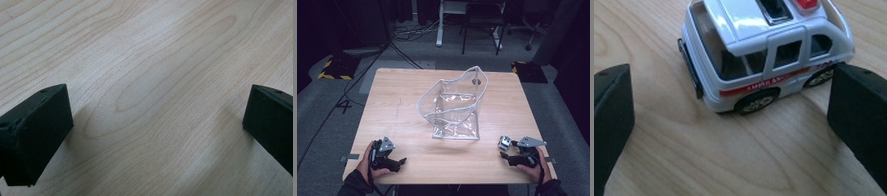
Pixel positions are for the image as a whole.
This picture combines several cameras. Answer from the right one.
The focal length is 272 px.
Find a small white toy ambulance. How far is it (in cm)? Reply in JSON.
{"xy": [766, 51], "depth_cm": 8.4}
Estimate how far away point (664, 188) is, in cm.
9.2
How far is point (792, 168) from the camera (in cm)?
9.6
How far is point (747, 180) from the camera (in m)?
0.094
